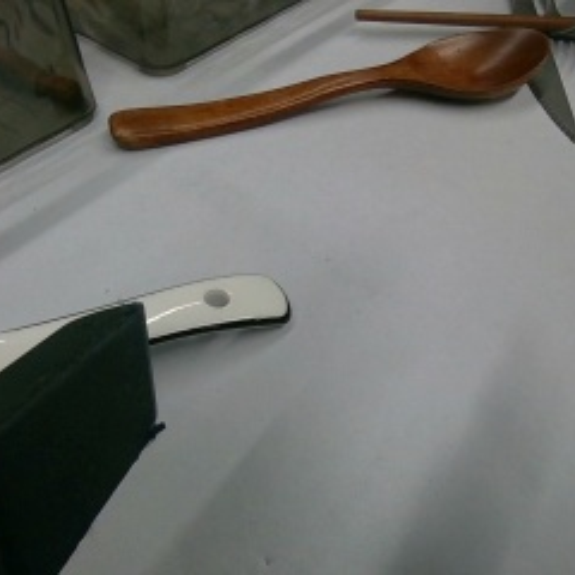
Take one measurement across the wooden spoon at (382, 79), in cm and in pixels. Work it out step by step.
Physical size ≈ 17.5 cm
Edge pixels: (112, 118), (548, 56)
Apparent size = √((548 - 112)² + (118 - 56)²) = 440 px
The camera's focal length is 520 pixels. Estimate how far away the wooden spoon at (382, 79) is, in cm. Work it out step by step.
Distance from the camera = focal length · physical size / apparent size = 520 · 17.5 / 440 = 20.7 cm
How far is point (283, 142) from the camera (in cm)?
19.1
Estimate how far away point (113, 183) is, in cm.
16.9
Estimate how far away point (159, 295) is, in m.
0.13
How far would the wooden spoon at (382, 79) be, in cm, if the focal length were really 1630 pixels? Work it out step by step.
Distance from the camera = focal length · physical size / apparent size = 1630 · 17.5 / 440 = 64.8 cm
